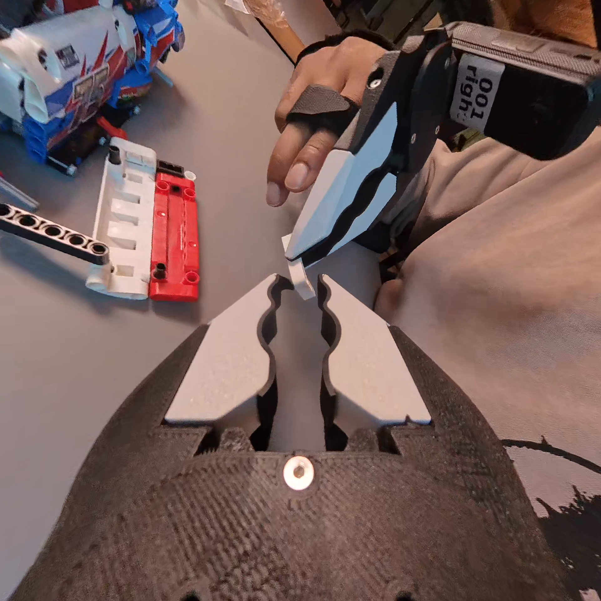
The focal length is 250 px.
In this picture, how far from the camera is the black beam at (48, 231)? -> It's 103 millimeters away.
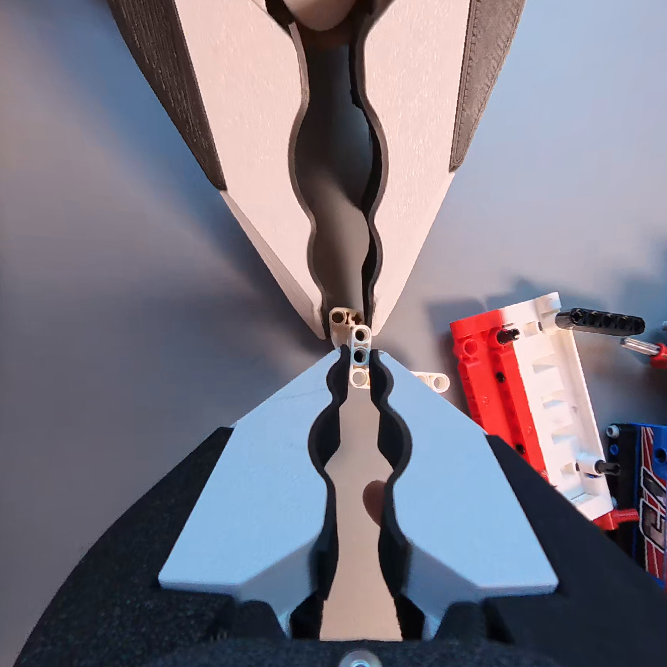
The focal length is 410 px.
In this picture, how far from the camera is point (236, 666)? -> It's 46 millimeters away.
